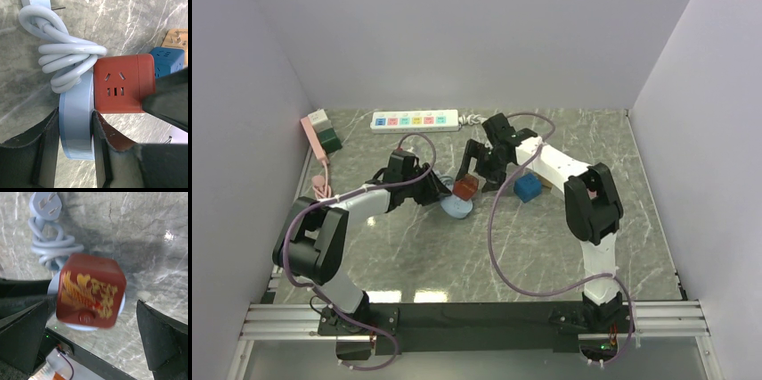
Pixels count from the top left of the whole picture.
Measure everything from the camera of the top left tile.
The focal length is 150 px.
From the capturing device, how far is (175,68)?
11.56 inches

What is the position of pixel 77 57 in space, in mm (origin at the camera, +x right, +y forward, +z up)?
(-13, 118, 28)

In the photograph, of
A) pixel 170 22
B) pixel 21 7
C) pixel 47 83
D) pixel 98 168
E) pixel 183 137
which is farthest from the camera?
pixel 183 137

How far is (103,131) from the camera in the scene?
0.302 ft

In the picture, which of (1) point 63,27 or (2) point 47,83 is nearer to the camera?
(1) point 63,27

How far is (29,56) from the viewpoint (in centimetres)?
15.2

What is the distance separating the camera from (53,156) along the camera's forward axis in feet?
0.351

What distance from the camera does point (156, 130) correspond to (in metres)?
0.553

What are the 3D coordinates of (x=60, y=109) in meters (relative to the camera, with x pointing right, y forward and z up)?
(-0.029, 0.131, -0.014)

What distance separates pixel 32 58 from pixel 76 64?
59 mm

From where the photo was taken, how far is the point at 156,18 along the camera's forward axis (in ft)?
1.011

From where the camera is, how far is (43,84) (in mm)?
174

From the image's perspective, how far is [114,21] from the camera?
226 mm

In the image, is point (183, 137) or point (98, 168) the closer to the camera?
point (98, 168)

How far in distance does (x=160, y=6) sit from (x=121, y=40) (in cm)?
12.9

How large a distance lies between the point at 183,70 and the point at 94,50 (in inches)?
5.69

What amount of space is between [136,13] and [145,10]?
0.031 meters

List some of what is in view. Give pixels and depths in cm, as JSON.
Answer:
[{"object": "blue socket", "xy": [166, 60], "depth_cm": 28.7}]
